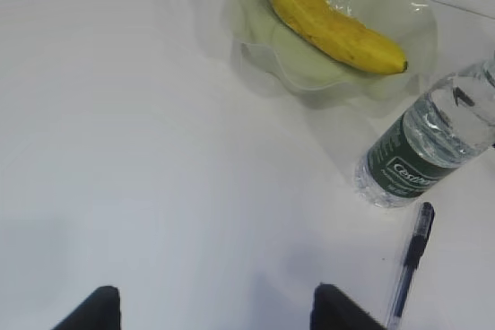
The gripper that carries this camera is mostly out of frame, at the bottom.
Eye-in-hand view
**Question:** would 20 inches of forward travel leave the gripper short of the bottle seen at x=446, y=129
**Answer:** no

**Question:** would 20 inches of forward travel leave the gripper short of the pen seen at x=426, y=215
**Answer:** no

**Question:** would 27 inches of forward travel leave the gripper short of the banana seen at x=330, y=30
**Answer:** no

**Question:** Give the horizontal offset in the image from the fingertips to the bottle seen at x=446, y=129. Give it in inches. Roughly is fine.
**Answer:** right 6

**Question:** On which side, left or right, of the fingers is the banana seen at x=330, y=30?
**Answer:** right

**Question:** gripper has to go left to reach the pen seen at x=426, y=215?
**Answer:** no

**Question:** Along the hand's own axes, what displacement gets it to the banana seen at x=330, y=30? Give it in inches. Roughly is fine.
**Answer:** right 5, up 3 and forward 15

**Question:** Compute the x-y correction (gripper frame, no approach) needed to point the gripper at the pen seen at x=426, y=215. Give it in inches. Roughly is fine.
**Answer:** right 8 and down 3

